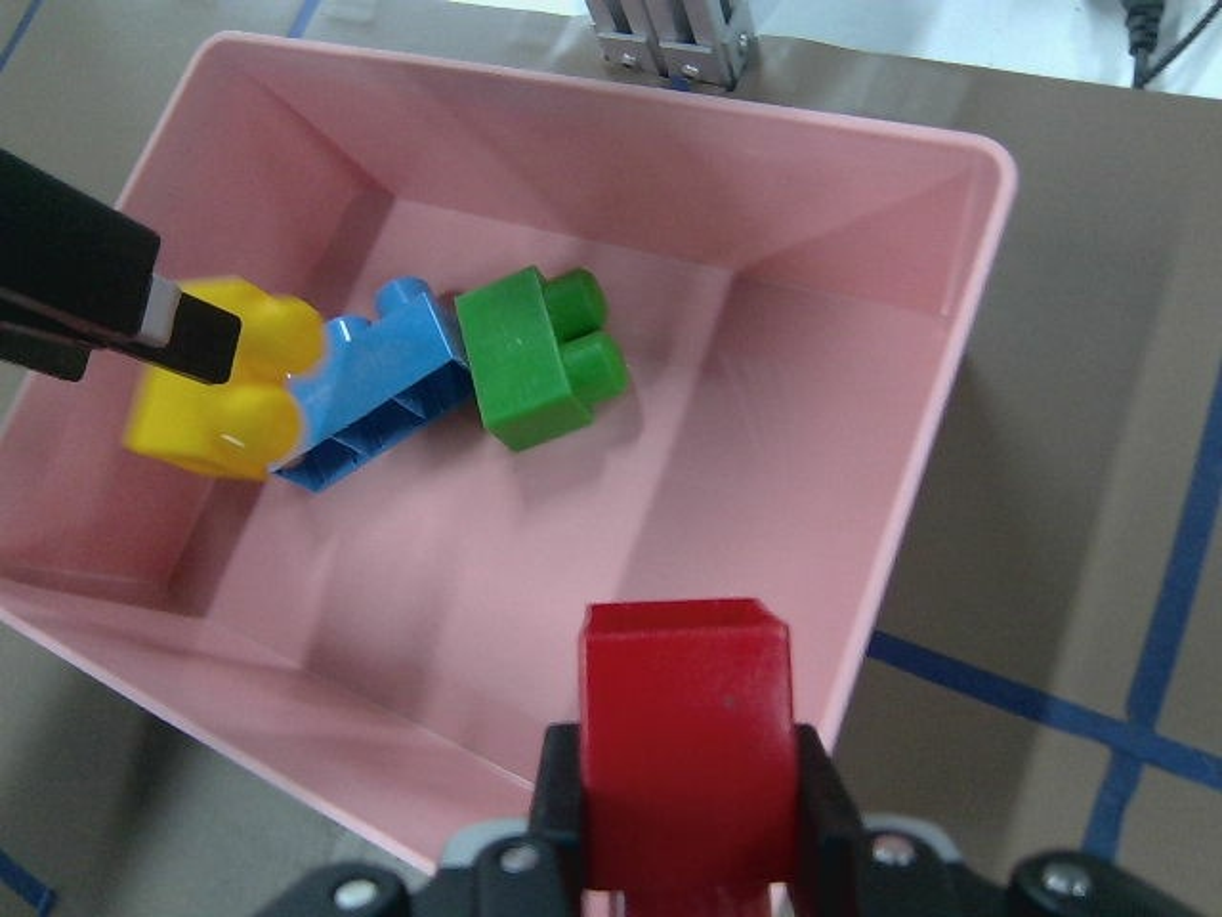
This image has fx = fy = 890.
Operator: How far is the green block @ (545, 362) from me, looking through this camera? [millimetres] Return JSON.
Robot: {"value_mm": 351}
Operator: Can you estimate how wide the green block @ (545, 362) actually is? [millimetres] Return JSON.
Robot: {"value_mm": 55}
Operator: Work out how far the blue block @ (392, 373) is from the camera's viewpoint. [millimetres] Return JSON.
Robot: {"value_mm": 371}
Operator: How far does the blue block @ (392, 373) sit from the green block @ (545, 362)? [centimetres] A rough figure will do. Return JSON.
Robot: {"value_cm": 7}
